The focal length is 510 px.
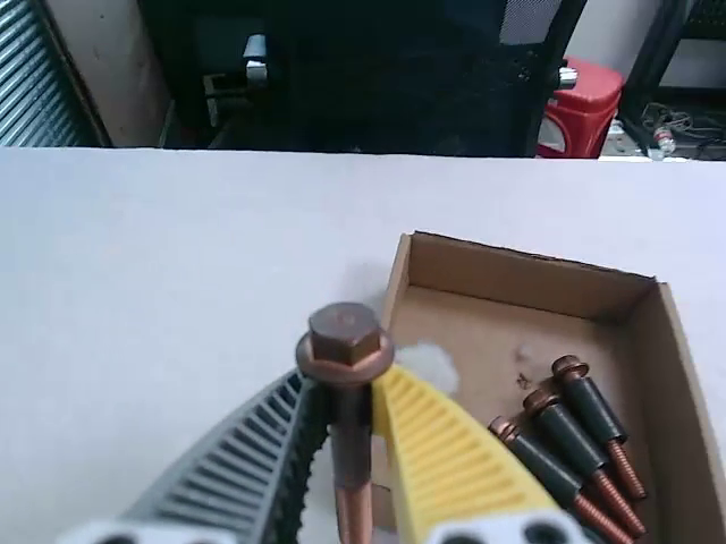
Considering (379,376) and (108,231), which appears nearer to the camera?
(379,376)

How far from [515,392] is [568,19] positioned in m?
0.70

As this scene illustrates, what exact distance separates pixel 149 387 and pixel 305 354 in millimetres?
191

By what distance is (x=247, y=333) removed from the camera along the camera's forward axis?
0.31 metres

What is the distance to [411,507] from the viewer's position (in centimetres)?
8.3

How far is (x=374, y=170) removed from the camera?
0.47m

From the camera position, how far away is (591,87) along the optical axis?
137.7cm

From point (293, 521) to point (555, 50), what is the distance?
2.884ft

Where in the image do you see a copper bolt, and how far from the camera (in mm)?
(346,375), 116 mm

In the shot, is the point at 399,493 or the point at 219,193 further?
the point at 219,193

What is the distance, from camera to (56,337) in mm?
293

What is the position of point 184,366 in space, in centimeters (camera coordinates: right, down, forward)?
(-10.1, 5.2, 28.8)

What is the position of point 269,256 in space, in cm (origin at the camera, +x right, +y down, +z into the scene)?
(-7.0, -1.3, 37.6)

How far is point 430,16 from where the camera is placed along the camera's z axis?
75.1cm

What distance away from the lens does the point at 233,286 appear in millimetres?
348

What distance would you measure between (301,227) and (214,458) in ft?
1.05

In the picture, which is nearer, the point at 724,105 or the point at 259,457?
the point at 259,457

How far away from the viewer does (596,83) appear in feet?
4.58
